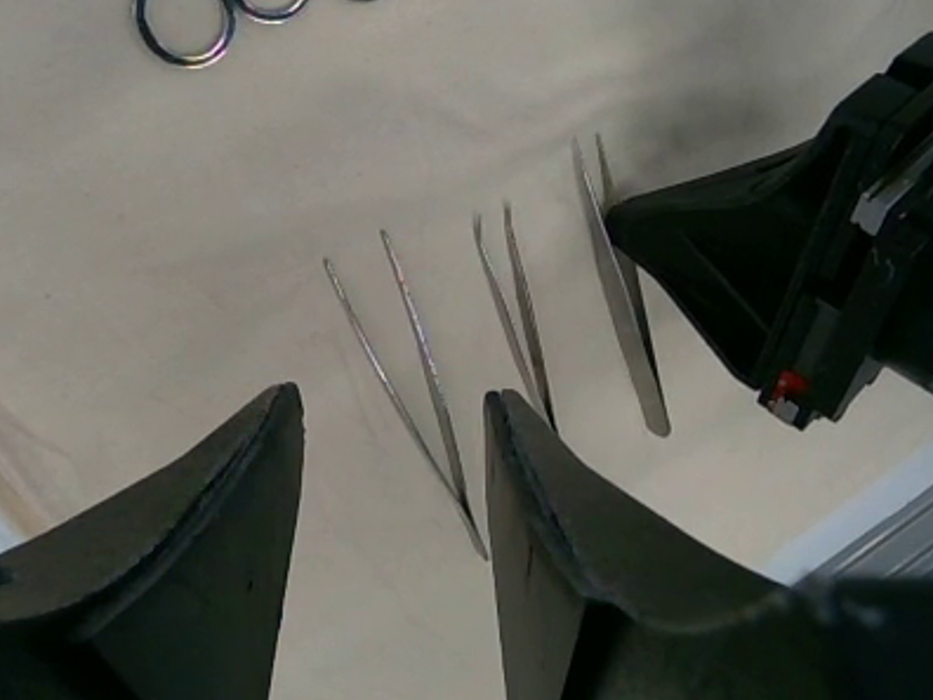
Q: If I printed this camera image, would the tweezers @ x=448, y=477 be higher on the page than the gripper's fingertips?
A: no
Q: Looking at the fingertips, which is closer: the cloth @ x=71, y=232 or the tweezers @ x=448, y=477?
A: the cloth
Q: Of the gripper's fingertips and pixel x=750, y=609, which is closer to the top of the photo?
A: the gripper's fingertips
